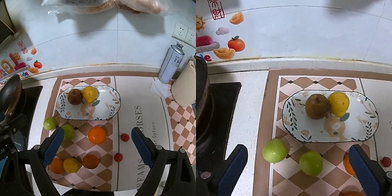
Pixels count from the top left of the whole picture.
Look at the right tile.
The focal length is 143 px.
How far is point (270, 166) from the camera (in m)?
0.34
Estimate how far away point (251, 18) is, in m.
0.34
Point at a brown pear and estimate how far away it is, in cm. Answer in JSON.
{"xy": [317, 106], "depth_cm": 35.4}
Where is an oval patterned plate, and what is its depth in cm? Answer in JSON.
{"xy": [363, 131], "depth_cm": 36.9}
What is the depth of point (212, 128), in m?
0.38
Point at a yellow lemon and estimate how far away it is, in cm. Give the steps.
Location: (339, 103)
Opposite edges: (337, 91), (341, 116)
Apparent size = √((341 − 337)² + (116 − 91)²) = 25 px
True size ≈ 6.7 cm
Distance from the camera = focal length × true size / apparent size = 143 × 6.7 / 25 = 38.3 cm
